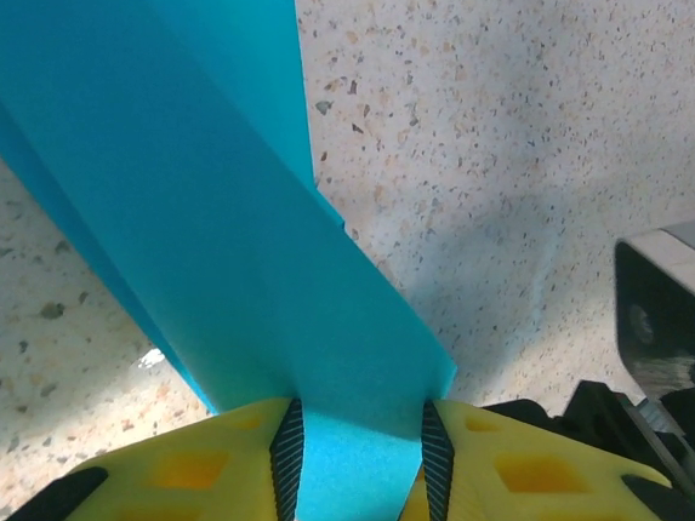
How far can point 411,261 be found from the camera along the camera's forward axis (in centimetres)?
15.0

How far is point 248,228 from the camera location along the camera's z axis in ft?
0.267

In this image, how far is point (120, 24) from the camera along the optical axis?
0.064 m

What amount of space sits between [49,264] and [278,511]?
5.9cm

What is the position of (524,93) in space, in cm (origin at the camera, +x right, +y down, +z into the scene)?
(6.2, -5.8, 16.1)

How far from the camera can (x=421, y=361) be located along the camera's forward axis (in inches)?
3.96

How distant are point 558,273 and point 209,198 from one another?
0.191 meters

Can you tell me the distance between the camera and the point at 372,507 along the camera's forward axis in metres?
0.123

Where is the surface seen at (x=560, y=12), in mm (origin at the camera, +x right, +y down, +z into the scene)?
(75, -87, 161)

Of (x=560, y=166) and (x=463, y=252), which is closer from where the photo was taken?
(x=463, y=252)

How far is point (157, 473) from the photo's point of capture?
0.065 meters

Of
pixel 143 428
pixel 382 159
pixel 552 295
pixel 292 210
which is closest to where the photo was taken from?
pixel 292 210

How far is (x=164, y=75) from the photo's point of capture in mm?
68

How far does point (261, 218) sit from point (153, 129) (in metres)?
0.022

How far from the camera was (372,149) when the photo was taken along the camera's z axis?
4.94 inches

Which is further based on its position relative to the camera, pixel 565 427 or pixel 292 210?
pixel 565 427

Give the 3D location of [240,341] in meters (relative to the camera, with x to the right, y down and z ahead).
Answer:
(-0.020, 0.015, 0.090)

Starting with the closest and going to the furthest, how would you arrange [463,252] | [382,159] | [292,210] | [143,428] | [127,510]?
1. [127,510]
2. [292,210]
3. [143,428]
4. [382,159]
5. [463,252]

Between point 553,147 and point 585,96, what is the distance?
1.07 inches

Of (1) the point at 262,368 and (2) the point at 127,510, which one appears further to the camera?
(1) the point at 262,368

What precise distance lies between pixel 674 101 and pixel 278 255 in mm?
272

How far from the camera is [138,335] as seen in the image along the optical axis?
100 millimetres

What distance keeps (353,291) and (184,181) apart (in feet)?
0.119
